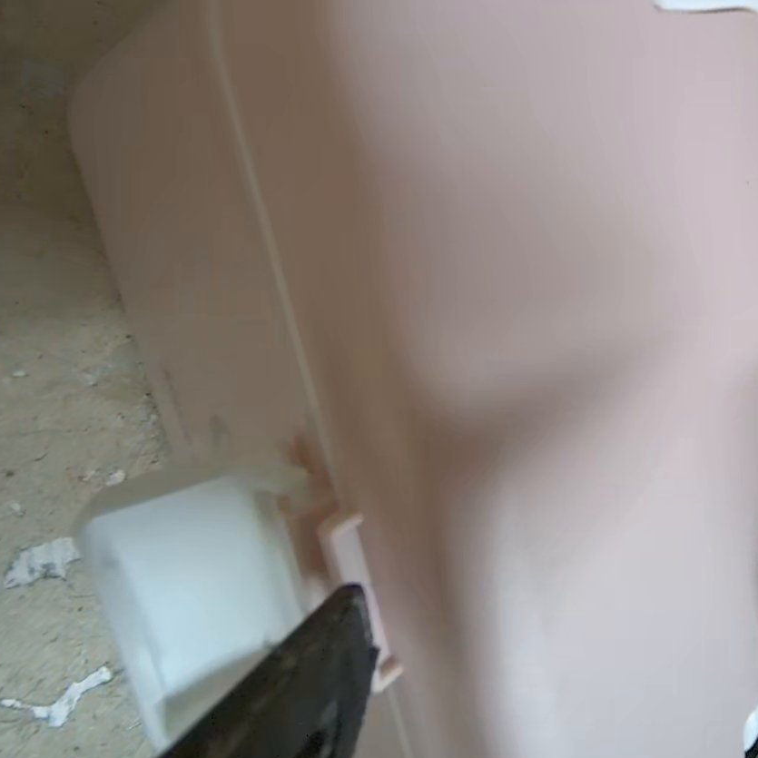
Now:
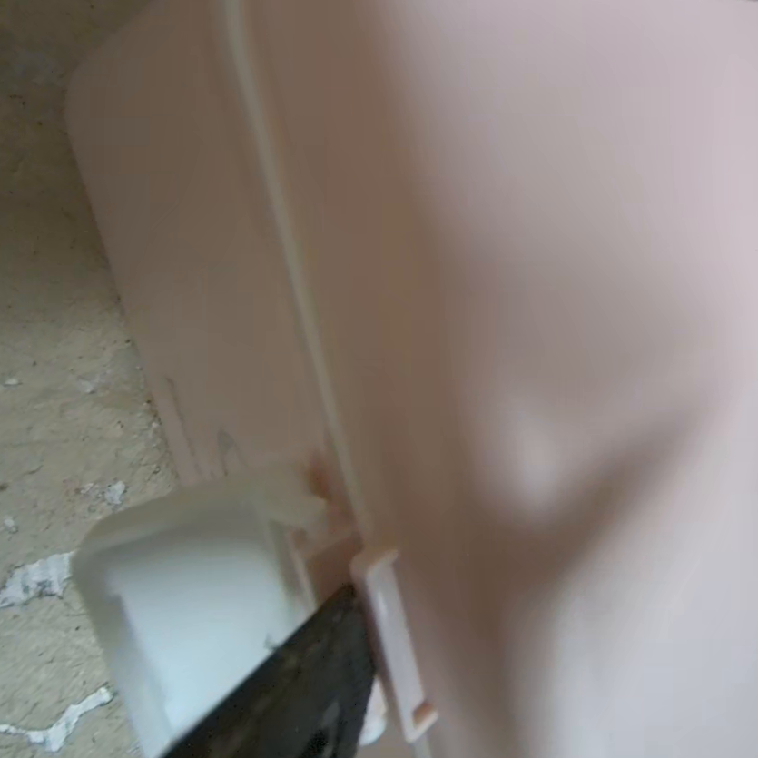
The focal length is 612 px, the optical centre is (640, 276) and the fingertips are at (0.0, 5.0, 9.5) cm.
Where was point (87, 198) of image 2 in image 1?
[89, 201]
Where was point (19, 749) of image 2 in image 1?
[24, 723]
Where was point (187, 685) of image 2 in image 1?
[181, 644]
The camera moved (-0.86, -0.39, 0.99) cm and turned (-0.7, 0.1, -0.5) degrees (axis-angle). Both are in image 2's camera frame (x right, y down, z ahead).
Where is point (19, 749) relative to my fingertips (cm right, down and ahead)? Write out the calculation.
Same point in image 1: (24, 723)
Lens distortion: small
Corrected for the turn = (24, 723) rotated by (0.7, -0.1, 0.5) degrees = (23, 707)
Parallax in y = 707 - 749 = -42 px
Pixels from centre = 707 - 276 = 431 px
Depth = (focal length · move down - pixels from centre · move ahead) / parallax = (612 · (-0.39) - 431 · 0.99) / (-42) = (-238.68 - 426.69) / (-42) = -665.37 / (-42) = 15.8 cm
Right of the camera ≈ -16.1 cm
Down from the camera ≈ 11.5 cm
From the fingertips = (right, down, depth) - fingertips = (-16.1, 11.5, 15.8) - (0.0, 5.0, 9.5) = (-16.1, 6.5, 6.3) cm
Between the fingers? no
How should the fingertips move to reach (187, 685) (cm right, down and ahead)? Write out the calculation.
Same point in image 1: (181, 644)
Lens distortion: small
Corrected for the turn = (181, 644) rotated by (0.7, -0.1, 0.5) degrees = (179, 630)
Parallax in y = 630 - 685 = -55 px
Pixels from centre = 630 - 276 = 354 px
Depth = (focal length · move down - pixels from centre · move ahead) / parallax = (612 · (-0.39) - 354 · 0.99) / (-55) = (-238.68 - 350.46) / (-55) = -589.14 / (-55) = 10.7 cm
Right of the camera ≈ -8.0 cm
Down from the camera ≈ 6.7 cm
From the fingertips = (right, down, depth) - fingertips = (-8.0, 6.7, 10.7) - (0.0, 5.0, 9.5) = (-8.0, 1.7, 1.2) cm
Between the fingers? no
